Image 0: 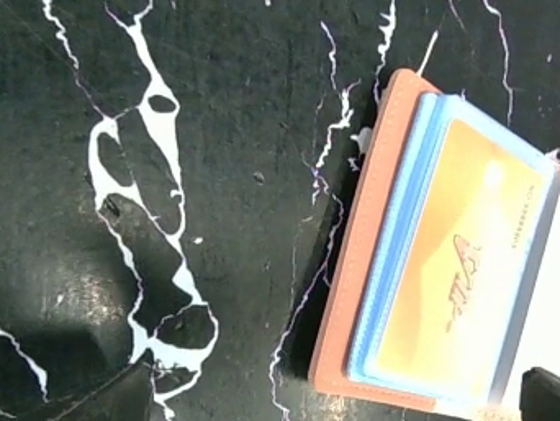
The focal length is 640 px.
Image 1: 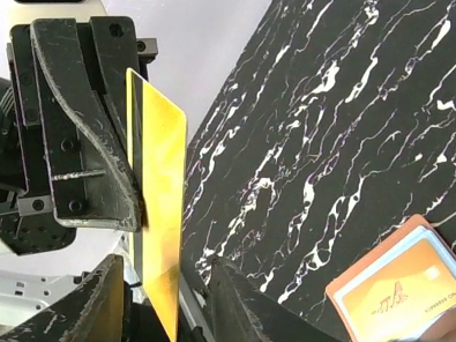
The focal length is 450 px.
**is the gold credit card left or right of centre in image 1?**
right

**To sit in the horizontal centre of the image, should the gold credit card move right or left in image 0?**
left

